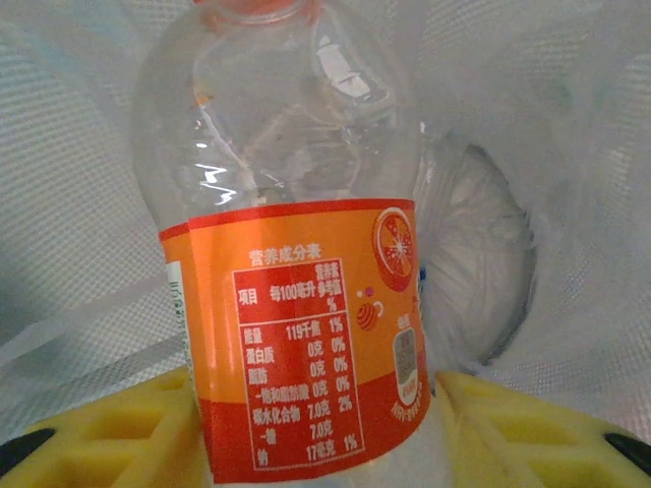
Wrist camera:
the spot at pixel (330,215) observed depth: 0.069 meters
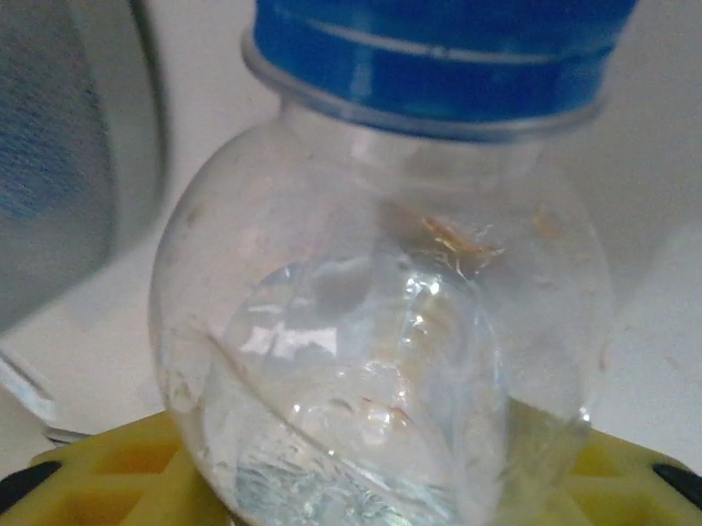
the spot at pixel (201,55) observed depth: 0.118 meters
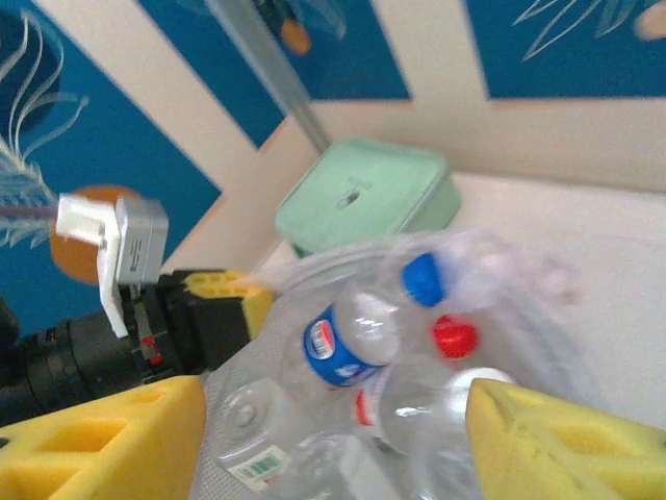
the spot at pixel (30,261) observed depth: 0.584 meters
